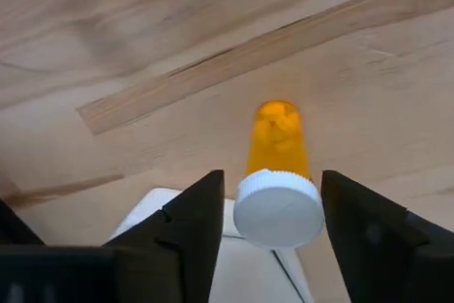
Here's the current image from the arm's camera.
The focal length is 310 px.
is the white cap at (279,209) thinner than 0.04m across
Yes.
